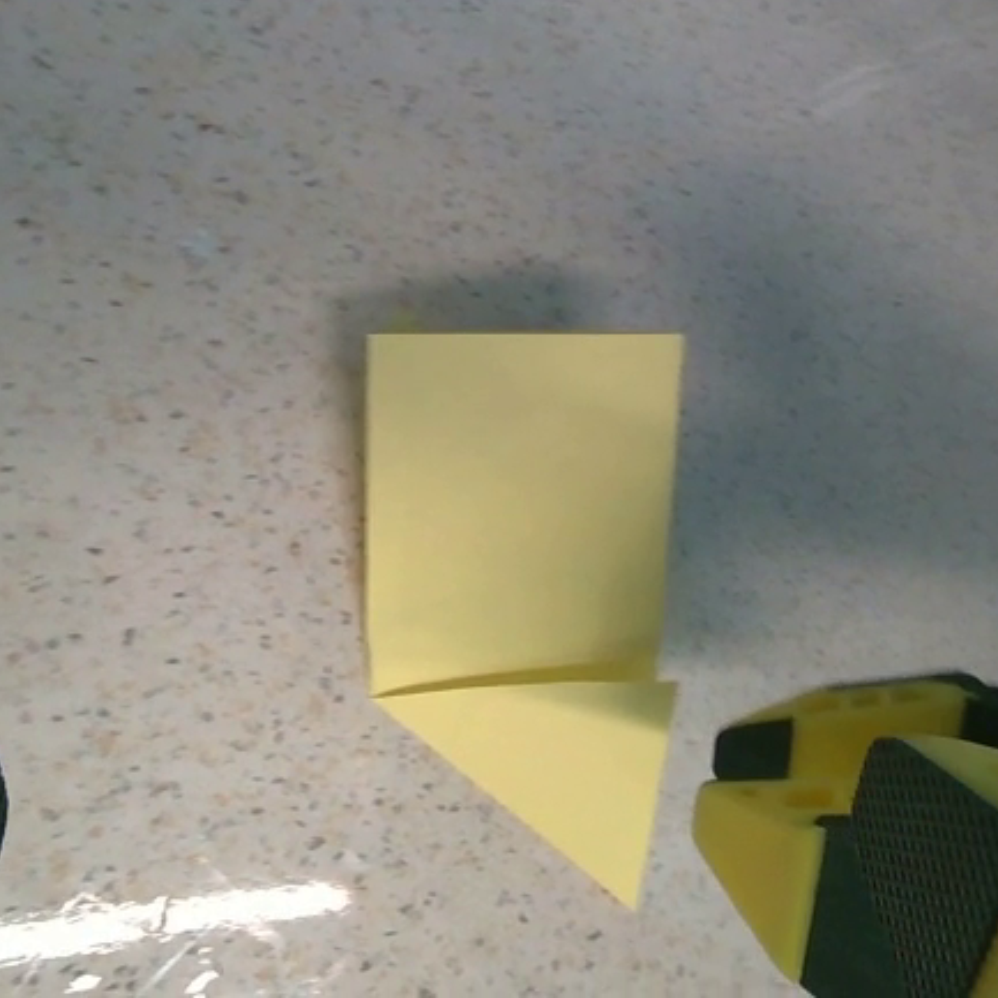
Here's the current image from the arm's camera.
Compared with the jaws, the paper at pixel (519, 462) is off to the right.
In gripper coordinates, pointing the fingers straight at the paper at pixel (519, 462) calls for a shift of 25 mm to the right and 45 mm down.
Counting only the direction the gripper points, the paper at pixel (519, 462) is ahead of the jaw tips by 152 mm.
